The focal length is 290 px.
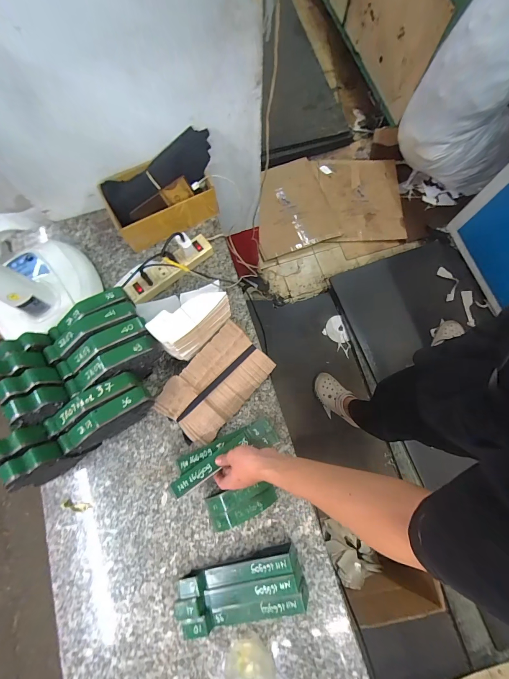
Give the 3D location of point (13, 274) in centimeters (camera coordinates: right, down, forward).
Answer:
(-48.2, -13.0, 58.7)

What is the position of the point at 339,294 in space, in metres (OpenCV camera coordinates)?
(0.431, -0.231, 1.491)

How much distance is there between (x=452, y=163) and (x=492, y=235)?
407 millimetres

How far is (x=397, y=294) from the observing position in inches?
58.30

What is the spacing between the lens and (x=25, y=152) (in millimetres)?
632

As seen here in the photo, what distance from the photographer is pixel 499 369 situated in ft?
1.222

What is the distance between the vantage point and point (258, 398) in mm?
680

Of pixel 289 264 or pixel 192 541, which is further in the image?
pixel 289 264

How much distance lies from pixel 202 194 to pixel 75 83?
0.301 metres

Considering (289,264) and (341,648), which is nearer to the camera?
(341,648)

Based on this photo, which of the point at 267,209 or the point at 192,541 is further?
the point at 267,209

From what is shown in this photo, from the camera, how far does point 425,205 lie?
5.470 ft

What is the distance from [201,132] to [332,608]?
108.6 centimetres

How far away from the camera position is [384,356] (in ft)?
4.574

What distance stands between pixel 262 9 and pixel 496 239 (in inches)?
58.77

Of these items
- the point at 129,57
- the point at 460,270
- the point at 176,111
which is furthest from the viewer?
the point at 460,270

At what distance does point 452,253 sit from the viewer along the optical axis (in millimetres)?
1521

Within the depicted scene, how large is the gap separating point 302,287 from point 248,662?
1.371m

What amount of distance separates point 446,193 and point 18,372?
209.4cm

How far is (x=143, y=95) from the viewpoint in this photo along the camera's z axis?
0.615 metres

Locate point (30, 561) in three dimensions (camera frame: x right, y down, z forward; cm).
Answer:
(-87.4, 86.6, 114.6)

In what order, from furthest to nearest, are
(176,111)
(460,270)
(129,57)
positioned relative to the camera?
(460,270) > (176,111) > (129,57)

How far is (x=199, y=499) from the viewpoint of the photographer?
631 mm
